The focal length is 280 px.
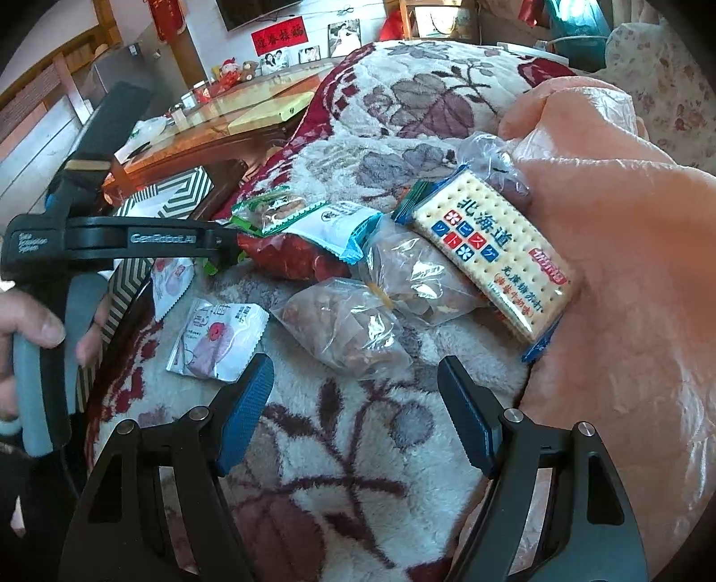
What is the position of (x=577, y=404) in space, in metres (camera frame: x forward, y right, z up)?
(0.107, 0.125, -0.062)

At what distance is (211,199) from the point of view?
315 millimetres

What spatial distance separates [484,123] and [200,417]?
432mm

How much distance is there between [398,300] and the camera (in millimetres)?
146

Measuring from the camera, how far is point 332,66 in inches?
32.22

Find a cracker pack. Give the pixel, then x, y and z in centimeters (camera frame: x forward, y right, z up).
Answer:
(492, 255), at (14.2, 7.9, 2.1)

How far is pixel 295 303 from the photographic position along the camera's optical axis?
14.8 centimetres

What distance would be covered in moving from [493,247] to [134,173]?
49.73 inches

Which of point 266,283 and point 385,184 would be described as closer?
point 266,283

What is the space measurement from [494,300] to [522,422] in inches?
3.34

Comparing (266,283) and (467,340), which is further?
(266,283)

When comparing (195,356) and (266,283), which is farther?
(266,283)

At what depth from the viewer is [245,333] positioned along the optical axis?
0.529ft

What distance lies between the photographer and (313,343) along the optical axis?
0.138 meters

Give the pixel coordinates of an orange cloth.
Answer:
(627, 314)

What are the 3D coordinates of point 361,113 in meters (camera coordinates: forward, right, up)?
(0.373, 0.011, 0.286)

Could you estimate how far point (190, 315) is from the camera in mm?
189

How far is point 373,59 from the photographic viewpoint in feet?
1.216

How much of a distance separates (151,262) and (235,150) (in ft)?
1.630
